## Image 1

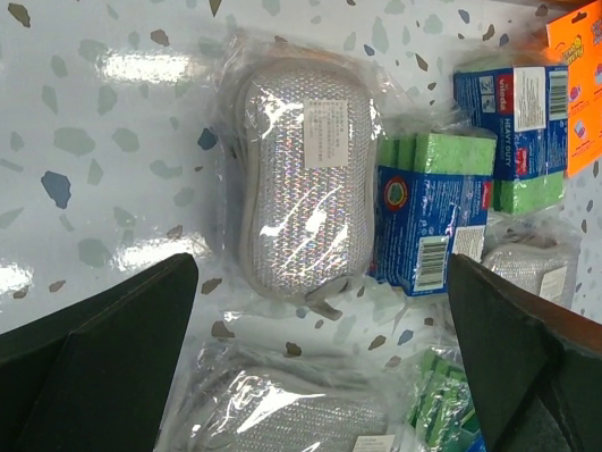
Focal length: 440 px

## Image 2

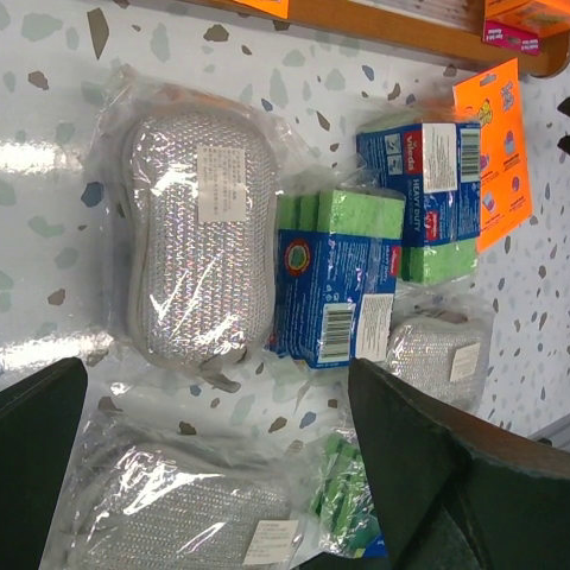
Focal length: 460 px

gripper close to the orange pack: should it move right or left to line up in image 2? right
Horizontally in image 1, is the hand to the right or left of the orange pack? left
